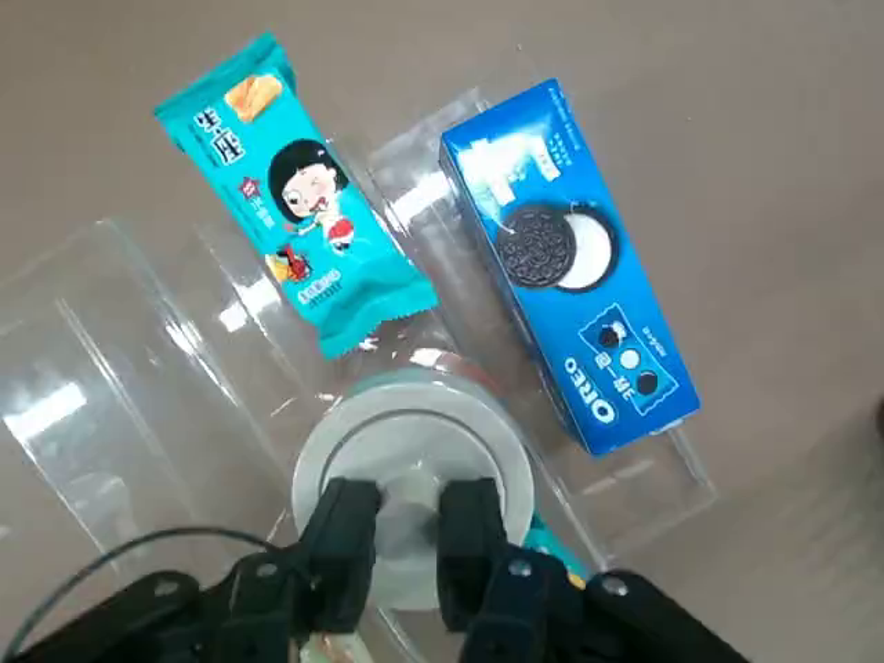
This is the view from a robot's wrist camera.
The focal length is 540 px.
Horizontal position check: is the metal lid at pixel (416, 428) right or left of the teal snack pack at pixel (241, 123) in the image?
[a] right [b] left

a

To reach the teal snack pack, does the blue Oreo box at pixel (520, 166) need to go left or right, judging by the image?
[a] left [b] right

a

From this view, does the blue Oreo box at pixel (520, 166) appear narrower than 10cm?
[a] No [b] Yes

b

i need to know: does the blue Oreo box at pixel (520, 166) go farther from the camera or closer to the camera when it's moved to the metal lid?
[a] closer [b] farther

a

Select up or down. In the frame, which way is the blue Oreo box at pixel (520, 166) from the metal lid?
[a] down [b] up

b

